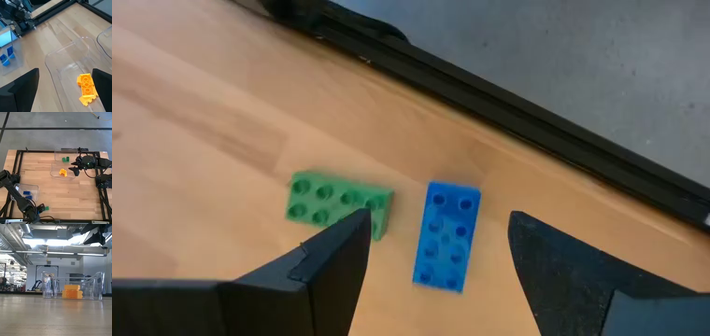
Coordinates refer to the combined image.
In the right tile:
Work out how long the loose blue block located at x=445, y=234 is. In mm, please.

From one end to the other, the loose blue block located at x=445, y=234 is roughly 69 mm.

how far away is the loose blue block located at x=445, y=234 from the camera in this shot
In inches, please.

The range from the camera to the loose blue block located at x=445, y=234 is 7.8 in.

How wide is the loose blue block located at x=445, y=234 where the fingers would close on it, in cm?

Edge to edge, the loose blue block located at x=445, y=234 spans 3.3 cm.

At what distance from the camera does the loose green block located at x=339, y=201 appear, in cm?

The depth of the loose green block located at x=339, y=201 is 21.4 cm.

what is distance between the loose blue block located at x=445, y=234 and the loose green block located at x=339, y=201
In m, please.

The actual distance between the loose blue block located at x=445, y=234 and the loose green block located at x=339, y=201 is close to 0.078 m.

